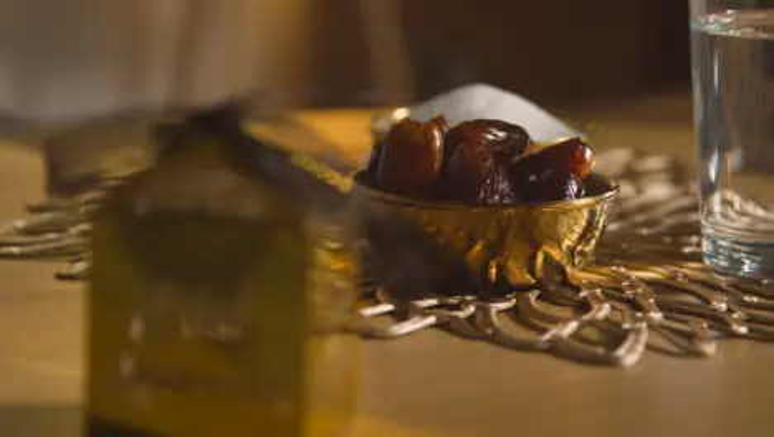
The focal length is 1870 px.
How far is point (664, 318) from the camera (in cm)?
74.2
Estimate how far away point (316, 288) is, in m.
0.579
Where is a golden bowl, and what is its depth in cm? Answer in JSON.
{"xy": [478, 237], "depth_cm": 74.4}
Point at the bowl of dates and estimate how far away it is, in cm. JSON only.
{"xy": [480, 206], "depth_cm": 73.9}
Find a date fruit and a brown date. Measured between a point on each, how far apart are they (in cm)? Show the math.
Date fruit: at (410, 158), depth ≈ 74.9 cm
Brown date: at (488, 138), depth ≈ 75.5 cm
Gap in the image plane ≈ 3.2 cm
Depth gap = 75.5 - 74.9 = 0.6 cm
Distance = √(gap in the image plane² + depth gap²) = √(3.2² + 0.6²) = 3.3 cm
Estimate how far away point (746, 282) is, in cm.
78.6
